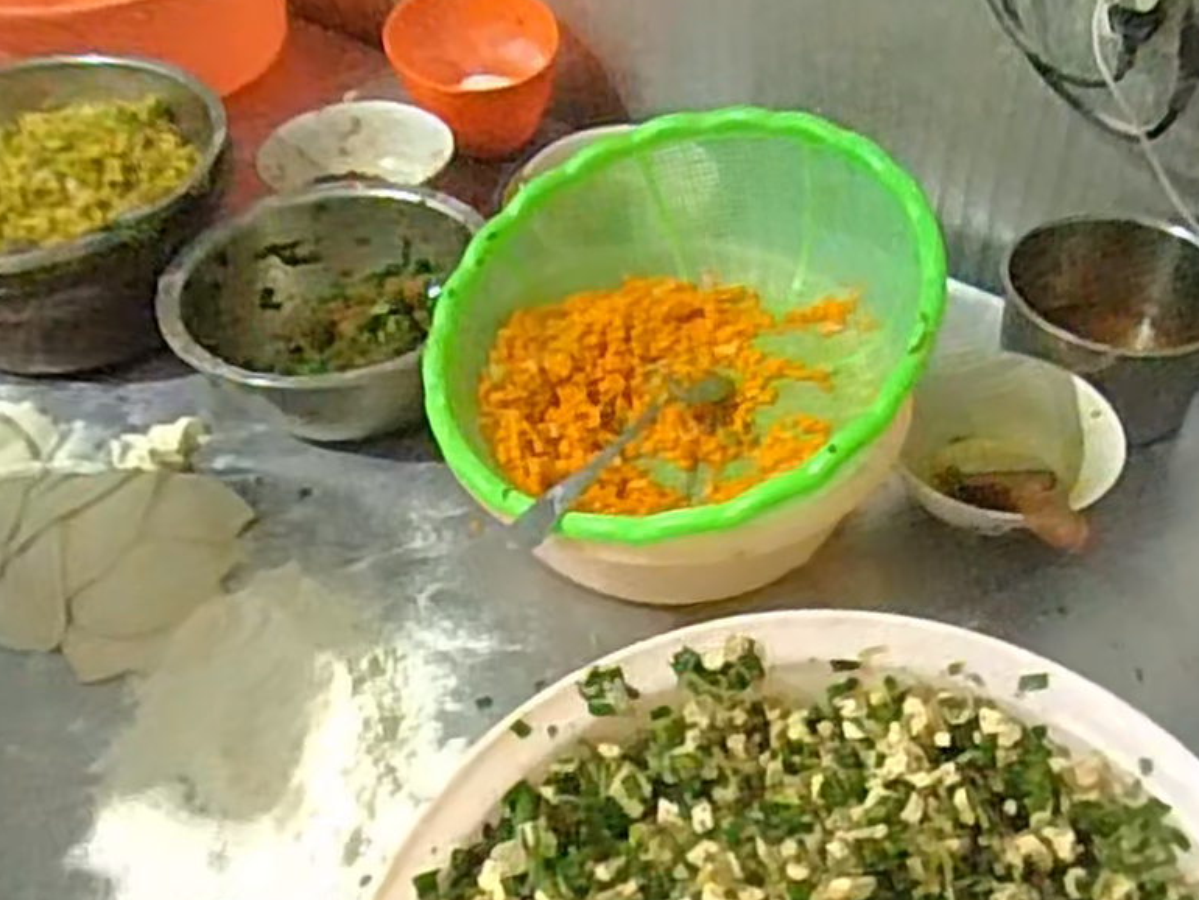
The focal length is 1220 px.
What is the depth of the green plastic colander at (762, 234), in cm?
71.1
